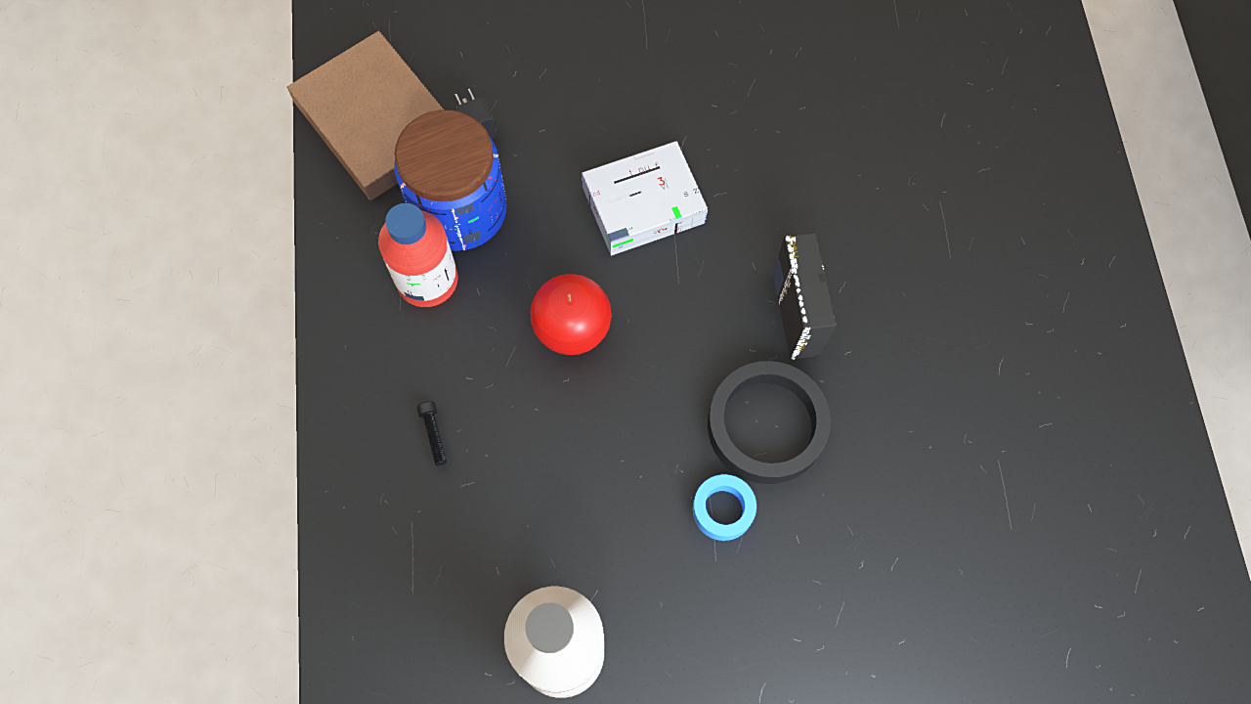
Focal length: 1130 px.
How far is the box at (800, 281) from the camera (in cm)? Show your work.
Real size ~ 10.2 cm
Opposite edges: (791, 236), (816, 355)
Size in pixels = sqrt((816 - 791)**2 + (355 - 236)**2) = 122 px
Depth = focal length * real size / size in pixels = 1130 * 10.2 / 122 = 94.5 cm
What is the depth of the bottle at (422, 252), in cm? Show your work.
Real size ~ 5.2 cm
Opposite edges: (386, 265), (448, 244)
Size in pixels = sqrt((448 - 386)**2 + (265 - 244)**2) = 65 px
Depth = focal length * real size / size in pixels = 1130 * 5.2 / 65 = 90.4 cm
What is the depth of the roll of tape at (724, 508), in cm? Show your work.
Real size ~ 5.2 cm
Opposite edges: (724, 475), (724, 540)
Size in pixels = 540 - 475 = 65 px
Depth = focal length * real size / size in pixels = 1130 * 5.2 / 65 = 90.4 cm
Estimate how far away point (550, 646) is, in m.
0.695
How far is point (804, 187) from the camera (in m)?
1.021
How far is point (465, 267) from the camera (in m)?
0.989
